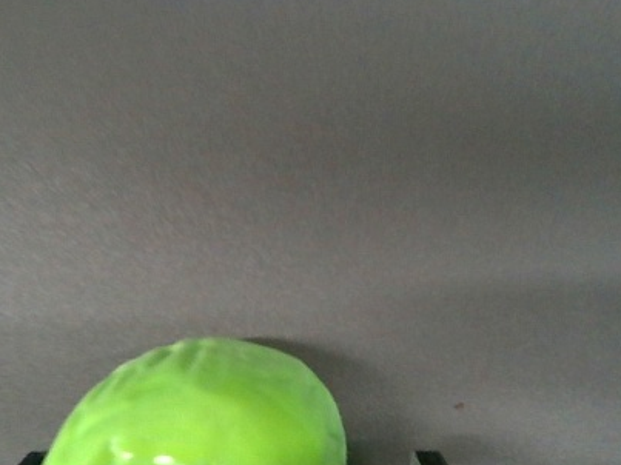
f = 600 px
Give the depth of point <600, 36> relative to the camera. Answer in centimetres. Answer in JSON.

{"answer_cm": 16.9}

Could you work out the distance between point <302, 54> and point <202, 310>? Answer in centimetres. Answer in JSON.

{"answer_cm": 7.5}

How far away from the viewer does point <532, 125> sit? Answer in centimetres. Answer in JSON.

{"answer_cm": 16.7}

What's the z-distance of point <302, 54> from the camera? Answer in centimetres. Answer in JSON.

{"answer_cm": 16.6}

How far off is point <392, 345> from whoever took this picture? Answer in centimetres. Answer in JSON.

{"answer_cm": 16.3}

